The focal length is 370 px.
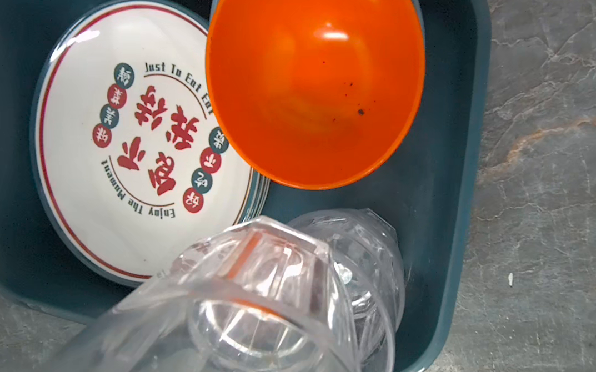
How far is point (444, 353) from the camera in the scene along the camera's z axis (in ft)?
0.894

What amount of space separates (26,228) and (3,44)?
133 mm

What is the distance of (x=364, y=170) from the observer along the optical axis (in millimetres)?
184

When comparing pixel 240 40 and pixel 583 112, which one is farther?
pixel 583 112

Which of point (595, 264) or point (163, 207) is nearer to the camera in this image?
point (595, 264)

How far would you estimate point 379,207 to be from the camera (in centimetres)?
27.9

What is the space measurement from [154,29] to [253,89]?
12.8 cm

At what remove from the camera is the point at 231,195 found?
0.283m

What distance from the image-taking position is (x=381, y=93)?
0.681 ft

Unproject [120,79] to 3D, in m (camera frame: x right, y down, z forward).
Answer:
(-0.134, -0.078, 0.322)

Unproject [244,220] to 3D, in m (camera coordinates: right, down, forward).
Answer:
(-0.034, 0.022, 0.268)

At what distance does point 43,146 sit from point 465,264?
1.123 ft

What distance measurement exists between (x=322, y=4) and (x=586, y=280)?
0.809 feet

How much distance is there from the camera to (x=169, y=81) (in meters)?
0.306

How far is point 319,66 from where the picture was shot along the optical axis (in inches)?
8.58

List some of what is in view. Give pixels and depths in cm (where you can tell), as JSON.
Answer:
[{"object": "plastic bin", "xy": [462, 121]}, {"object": "bowl", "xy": [316, 64], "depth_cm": 21.7}, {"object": "clear cup", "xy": [209, 354]}]

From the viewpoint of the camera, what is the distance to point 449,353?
0.271m

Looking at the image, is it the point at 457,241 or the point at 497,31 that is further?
the point at 497,31
